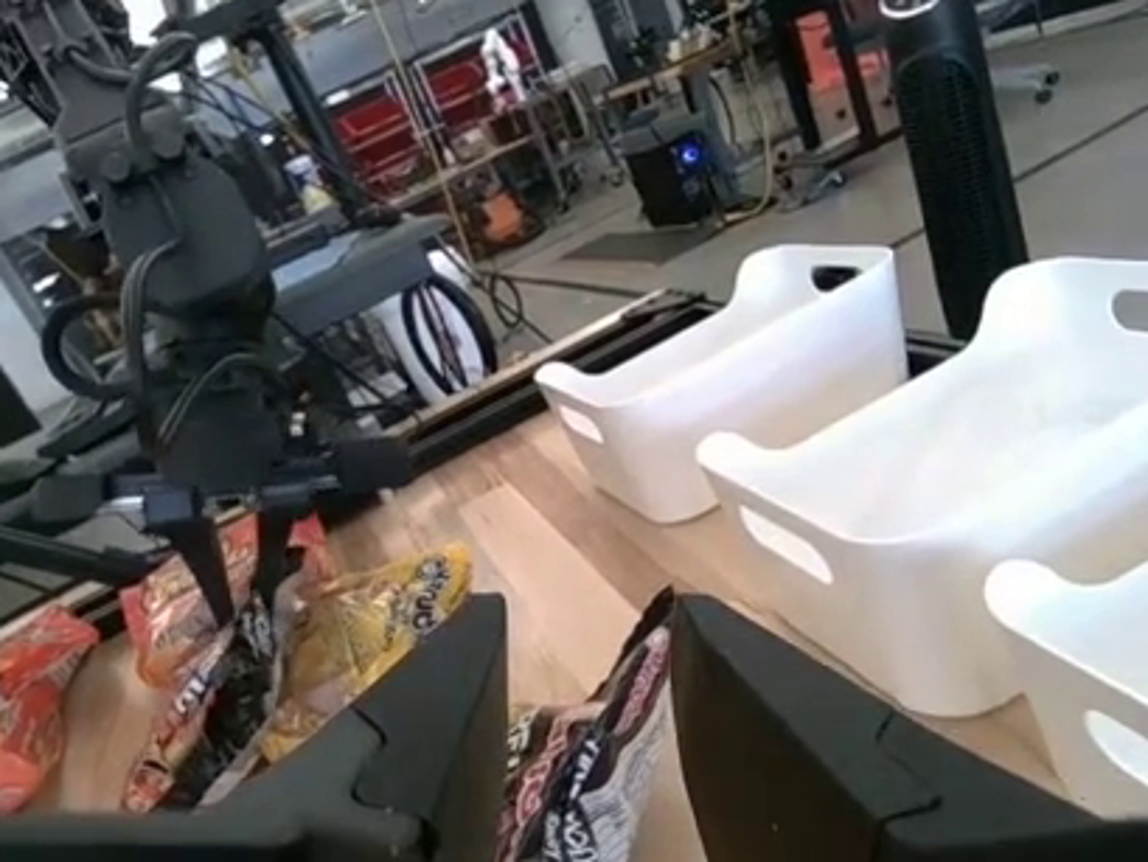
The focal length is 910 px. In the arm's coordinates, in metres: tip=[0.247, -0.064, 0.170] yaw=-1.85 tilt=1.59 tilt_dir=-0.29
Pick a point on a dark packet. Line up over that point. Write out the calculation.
Dark packet: pixel (585, 784)
Spot straight below the gripper: below the image
Offset right in the image ≈ -0.041 m
Offset up in the image ≈ 0.140 m
Image right, in the arm's axes = (cos(yaw), sin(yaw)) = (cos(-1.85), sin(-1.85)) = (-0.276, -0.961)
Image up, in the arm's axes = (-sin(yaw), cos(yaw)) = (0.961, -0.276)
Move = offset right × image right + offset up × image up = -0.041 × (-0.276, -0.961) + 0.140 × (0.961, -0.276) = (0.146, 0.001) m
Target = tip + move = (0.247, -0.064) + (0.146, 0.001) = (0.393, -0.063) m
Distance to move = √(0.146² + 0.001²) = 0.146 m
Lined up already (within 0.02 m)? 0.146 ≥ 0.02, so no
